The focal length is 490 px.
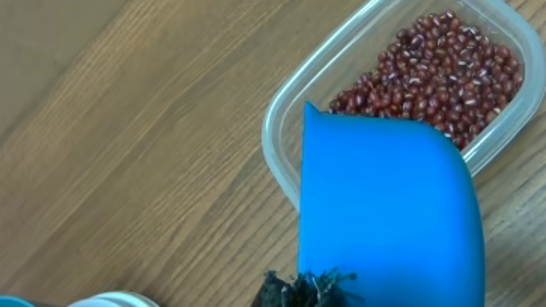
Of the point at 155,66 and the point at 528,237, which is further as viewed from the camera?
the point at 155,66

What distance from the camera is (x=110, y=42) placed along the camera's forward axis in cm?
52.2

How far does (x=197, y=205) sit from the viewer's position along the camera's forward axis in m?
0.408

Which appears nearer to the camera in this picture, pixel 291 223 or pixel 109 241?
pixel 291 223

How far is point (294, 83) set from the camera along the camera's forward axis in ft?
0.991

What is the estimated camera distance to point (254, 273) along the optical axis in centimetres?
36.5

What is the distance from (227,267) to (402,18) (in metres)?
0.220

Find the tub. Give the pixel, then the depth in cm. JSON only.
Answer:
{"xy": [276, 137], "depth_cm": 30.1}

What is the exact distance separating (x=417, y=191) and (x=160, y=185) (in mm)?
350

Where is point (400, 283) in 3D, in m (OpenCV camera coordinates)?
(0.027, 0.028, 0.103)

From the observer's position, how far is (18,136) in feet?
1.834

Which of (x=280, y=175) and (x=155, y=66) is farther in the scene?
(x=155, y=66)

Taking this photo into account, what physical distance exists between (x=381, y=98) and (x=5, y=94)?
42.8cm

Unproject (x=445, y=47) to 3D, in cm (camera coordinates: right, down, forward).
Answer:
(10.6, -6.5, 28.7)

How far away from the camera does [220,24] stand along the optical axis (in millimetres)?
448

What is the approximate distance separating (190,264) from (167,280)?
0.025 metres

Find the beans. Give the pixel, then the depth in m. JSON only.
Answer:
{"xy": [430, 69], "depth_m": 0.291}

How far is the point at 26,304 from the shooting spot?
0.323 m

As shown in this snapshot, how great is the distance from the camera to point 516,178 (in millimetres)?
288
